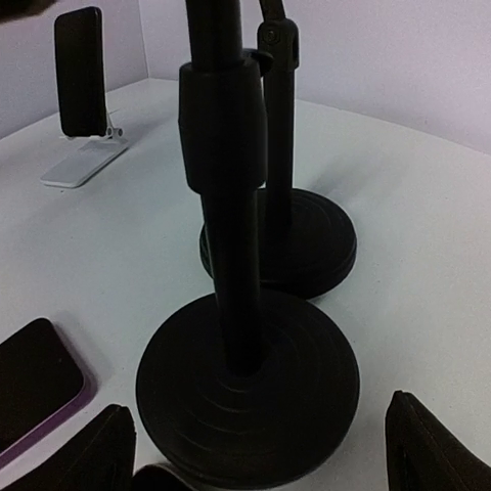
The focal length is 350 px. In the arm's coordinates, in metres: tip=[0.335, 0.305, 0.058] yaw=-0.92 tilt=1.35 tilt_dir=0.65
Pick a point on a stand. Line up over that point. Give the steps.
Stand: pixel (83, 162)
Where the gripper would land: (255, 466)
Gap right in the image ≈ -0.197 m
Gap up in the image ≈ 0.317 m
Image right, in the arm's axes = (cos(yaw), sin(yaw)) = (cos(-0.92), sin(-0.92)) = (0.606, -0.796)
Image up, in the arm's axes = (-sin(yaw), cos(yaw)) = (0.796, 0.606)
Move = gap right × image right + gap up × image up = -0.197 × (0.606, -0.796) + 0.317 × (0.796, 0.606) = (0.133, 0.349) m
Target = tip + move = (0.335, 0.305) + (0.133, 0.349) = (0.468, 0.654) m
Distance to move = √(0.133² + 0.349²) = 0.373 m
Lined up before the move (within 0.02 m)? 0.373 ≥ 0.02, so no
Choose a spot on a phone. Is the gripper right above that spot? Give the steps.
Phone: pixel (80, 72)
Where the gripper would land: (255, 466)
Gap right in the image ≈ -0.182 m
Gap up in the image ≈ 0.335 m
Image right, in the arm's axes = (cos(yaw), sin(yaw)) = (cos(-0.92), sin(-0.92)) = (0.606, -0.796)
Image up, in the arm's axes = (-sin(yaw), cos(yaw)) = (0.796, 0.606)
Move = gap right × image right + gap up × image up = -0.182 × (0.606, -0.796) + 0.335 × (0.796, 0.606) = (0.156, 0.348) m
Target = tip + move = (0.335, 0.305) + (0.156, 0.348) = (0.491, 0.653) m
Distance to move = √(0.156² + 0.348²) = 0.381 m
Lined up (within 0.02 m)? 0.381 ≥ 0.02, so no
